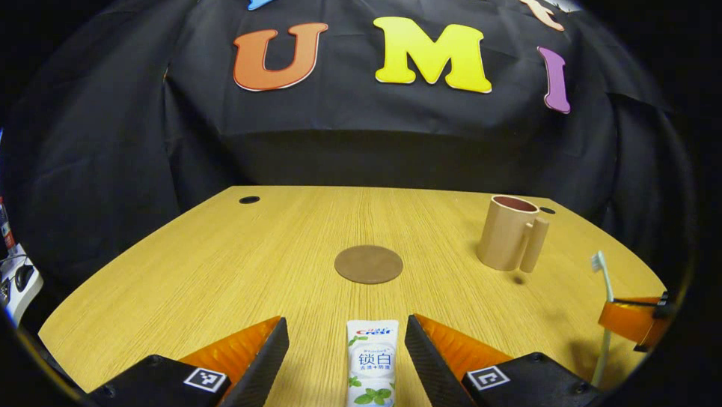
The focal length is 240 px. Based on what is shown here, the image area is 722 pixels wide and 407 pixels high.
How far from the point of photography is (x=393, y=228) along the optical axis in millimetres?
440

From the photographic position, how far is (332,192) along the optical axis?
2.093ft

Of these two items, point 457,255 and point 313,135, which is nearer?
point 457,255

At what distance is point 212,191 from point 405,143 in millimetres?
650

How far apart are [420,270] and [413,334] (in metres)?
0.19

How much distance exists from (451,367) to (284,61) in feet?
2.75

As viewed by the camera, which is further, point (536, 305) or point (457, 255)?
point (457, 255)

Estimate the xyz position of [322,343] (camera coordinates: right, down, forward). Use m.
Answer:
(-0.034, 0.146, 0.184)

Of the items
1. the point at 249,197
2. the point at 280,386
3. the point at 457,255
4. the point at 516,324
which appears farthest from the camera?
the point at 249,197

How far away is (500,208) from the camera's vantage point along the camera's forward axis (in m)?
0.29

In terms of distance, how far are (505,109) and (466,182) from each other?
1.105 feet

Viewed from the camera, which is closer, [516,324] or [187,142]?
[516,324]

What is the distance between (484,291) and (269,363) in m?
0.27

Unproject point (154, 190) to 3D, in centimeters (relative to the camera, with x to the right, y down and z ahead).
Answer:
(-65.8, -6.9, 55.8)

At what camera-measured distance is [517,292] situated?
253 millimetres

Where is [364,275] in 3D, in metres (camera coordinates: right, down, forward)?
(0.005, 0.103, 0.292)

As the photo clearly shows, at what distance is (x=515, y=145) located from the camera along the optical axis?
691 millimetres

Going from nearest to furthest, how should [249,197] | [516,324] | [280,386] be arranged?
1. [280,386]
2. [516,324]
3. [249,197]

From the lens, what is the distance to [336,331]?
0.658ft

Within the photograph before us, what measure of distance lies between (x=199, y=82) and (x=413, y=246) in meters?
0.85

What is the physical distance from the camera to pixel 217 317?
195 mm

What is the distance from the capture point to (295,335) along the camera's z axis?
19.1 cm

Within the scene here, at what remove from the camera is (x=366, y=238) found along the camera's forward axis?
0.39m
